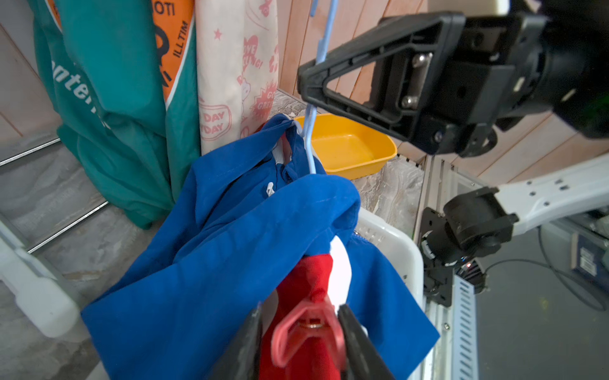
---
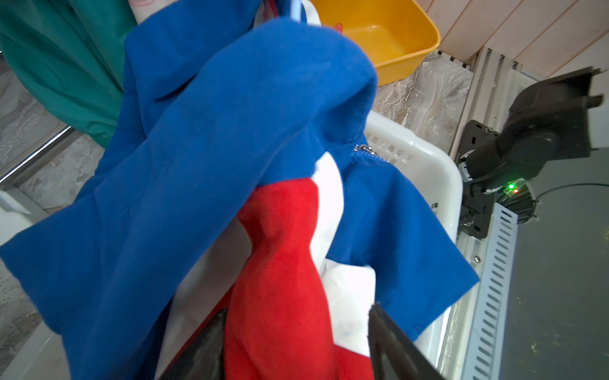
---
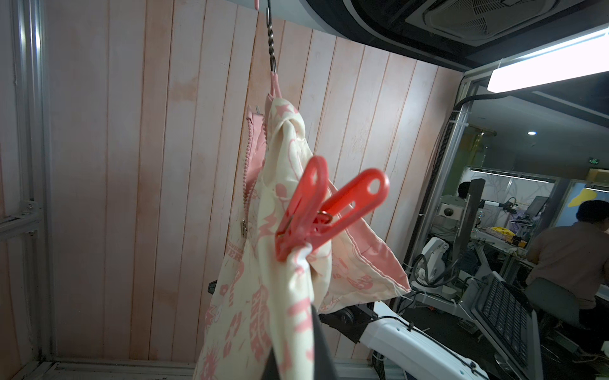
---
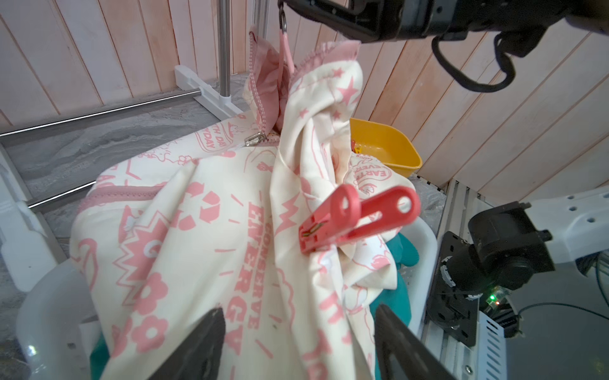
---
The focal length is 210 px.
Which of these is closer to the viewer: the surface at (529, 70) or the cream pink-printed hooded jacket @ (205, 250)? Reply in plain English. The closer one is the cream pink-printed hooded jacket @ (205, 250).
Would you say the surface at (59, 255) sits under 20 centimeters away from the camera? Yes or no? No.
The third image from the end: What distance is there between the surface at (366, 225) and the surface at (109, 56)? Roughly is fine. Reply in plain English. Best guess: 23 centimeters.
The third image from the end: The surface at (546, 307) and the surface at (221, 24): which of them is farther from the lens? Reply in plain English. The surface at (546, 307) is further.
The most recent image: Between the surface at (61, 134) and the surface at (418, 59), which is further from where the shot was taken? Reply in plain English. The surface at (418, 59) is the farther one.
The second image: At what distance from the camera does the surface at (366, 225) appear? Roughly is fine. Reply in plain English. 16 centimeters or so.
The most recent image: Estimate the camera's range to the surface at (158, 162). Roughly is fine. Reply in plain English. Maybe 18 centimeters.
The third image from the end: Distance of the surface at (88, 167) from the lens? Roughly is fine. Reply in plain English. That's 28 centimeters.
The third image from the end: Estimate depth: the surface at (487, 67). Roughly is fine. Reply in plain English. Around 44 centimeters.
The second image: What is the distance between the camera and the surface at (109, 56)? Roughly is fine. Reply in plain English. Its depth is about 16 centimeters.
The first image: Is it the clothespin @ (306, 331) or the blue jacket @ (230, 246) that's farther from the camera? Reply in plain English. That would be the blue jacket.
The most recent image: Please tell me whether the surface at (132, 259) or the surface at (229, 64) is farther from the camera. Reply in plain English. That's the surface at (229, 64).
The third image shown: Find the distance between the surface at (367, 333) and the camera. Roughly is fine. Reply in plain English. Around 36 centimeters.
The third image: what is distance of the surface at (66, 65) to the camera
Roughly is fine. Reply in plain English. Close to 47 centimeters.
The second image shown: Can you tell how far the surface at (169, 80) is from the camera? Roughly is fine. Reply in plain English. I'd say 14 centimeters.
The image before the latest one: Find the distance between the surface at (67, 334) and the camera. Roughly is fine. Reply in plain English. I'd estimate 59 centimeters.
